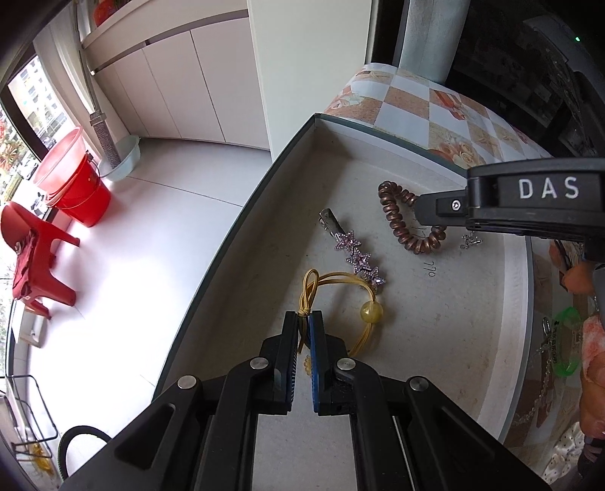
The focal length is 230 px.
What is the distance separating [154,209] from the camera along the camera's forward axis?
2.886ft

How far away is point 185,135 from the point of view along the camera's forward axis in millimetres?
925

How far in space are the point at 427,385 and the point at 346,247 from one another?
98mm

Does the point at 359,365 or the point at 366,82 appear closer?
the point at 359,365

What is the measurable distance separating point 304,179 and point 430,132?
0.178 m

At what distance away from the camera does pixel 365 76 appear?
283 mm

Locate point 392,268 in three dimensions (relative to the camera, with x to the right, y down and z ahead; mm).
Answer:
(58, 7, 148)

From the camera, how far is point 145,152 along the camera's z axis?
1038 millimetres

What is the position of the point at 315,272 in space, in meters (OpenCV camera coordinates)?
(0.006, 0.009, 0.134)

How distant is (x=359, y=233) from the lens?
0.158m

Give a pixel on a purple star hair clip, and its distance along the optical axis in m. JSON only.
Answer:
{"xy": [359, 257], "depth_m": 0.142}

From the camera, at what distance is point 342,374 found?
7.0 centimetres

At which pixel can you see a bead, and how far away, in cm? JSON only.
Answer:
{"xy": [372, 312], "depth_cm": 13.0}

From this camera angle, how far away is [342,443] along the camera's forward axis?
0.349 ft

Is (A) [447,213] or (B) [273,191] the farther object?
(B) [273,191]

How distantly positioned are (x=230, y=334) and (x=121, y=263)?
99.4 cm

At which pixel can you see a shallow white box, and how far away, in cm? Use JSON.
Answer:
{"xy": [246, 212], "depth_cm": 13.0}

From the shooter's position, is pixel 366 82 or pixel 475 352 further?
pixel 366 82

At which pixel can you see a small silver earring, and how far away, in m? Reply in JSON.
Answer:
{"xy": [469, 240], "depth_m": 0.158}

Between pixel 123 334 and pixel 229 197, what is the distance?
0.709 m

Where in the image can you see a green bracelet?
(565, 340)

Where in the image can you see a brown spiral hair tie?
(408, 219)

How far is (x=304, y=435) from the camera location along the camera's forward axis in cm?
10.9
